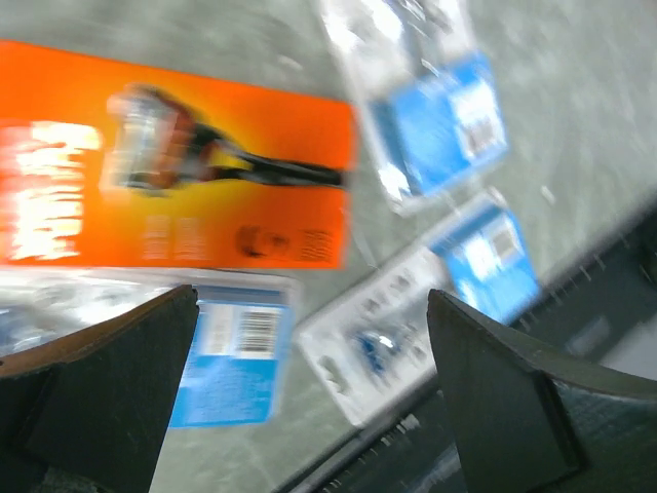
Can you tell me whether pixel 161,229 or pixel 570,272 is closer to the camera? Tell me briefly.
The closer one is pixel 161,229.
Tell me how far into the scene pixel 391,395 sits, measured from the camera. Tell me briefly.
321 millimeters.
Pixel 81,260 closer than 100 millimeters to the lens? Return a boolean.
false
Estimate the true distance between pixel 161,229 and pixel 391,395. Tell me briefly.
Estimated: 219 millimeters.
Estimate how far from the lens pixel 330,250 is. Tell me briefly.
Estimated at 246 millimeters.
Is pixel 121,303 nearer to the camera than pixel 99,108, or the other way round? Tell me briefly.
Pixel 99,108.
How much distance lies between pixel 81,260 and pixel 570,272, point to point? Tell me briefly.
394 millimeters
